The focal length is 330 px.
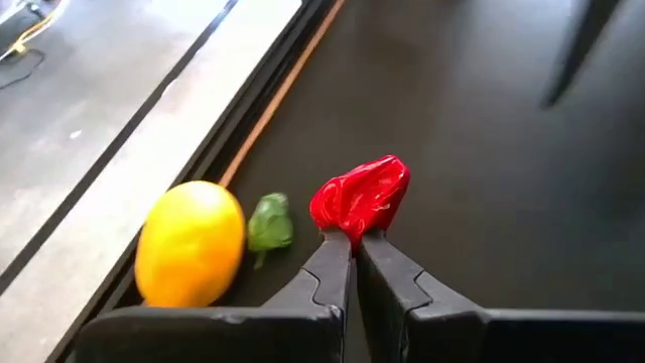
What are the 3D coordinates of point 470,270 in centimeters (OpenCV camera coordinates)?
(8.3, 4.9, 18.6)

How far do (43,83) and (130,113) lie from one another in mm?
759

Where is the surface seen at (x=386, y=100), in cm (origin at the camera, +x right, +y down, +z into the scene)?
(4.8, -6.7, 25.8)

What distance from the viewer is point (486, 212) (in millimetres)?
201

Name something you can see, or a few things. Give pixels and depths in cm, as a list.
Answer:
- yellow lemon (188, 242): 17.3 cm

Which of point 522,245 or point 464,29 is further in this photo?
point 464,29

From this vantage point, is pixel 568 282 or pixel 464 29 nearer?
pixel 568 282

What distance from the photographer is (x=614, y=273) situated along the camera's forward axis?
0.566ft

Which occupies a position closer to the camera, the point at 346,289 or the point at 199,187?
the point at 346,289

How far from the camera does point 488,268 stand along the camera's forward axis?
0.185 metres

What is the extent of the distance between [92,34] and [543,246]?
2597 mm

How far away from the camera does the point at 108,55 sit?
1865 mm

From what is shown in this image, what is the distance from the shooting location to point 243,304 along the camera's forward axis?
200 mm

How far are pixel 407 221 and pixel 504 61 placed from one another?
6.23 inches

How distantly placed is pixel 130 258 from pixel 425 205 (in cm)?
19.6

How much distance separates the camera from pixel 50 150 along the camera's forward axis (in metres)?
1.559

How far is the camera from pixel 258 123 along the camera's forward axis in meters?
0.270

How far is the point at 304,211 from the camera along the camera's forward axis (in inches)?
8.80
